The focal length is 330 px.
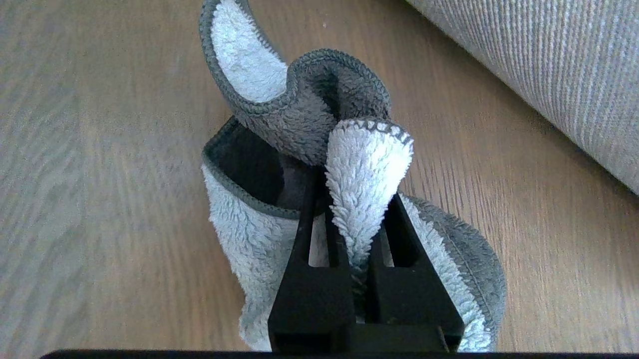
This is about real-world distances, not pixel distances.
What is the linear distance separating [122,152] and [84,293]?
0.230 ft

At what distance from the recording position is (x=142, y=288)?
16.1 centimetres

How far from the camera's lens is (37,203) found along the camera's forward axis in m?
0.150

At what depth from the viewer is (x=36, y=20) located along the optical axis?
0.519 ft

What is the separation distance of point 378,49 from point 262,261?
0.562 feet

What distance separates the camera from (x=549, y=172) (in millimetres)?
268

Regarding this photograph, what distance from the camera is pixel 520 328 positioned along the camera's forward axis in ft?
0.807

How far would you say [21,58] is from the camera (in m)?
0.154

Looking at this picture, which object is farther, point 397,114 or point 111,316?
point 397,114

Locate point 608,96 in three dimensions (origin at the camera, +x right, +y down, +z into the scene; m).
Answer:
(0.168, -0.051, 0.187)

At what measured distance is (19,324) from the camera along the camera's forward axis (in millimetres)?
143

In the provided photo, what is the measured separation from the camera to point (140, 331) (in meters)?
0.159

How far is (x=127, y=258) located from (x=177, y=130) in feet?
0.231

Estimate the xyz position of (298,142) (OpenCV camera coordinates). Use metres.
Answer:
(-0.009, -0.017, 0.130)

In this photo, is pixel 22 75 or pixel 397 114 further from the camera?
pixel 397 114

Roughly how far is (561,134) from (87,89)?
0.345 m

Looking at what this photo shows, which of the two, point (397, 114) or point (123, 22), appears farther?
point (397, 114)
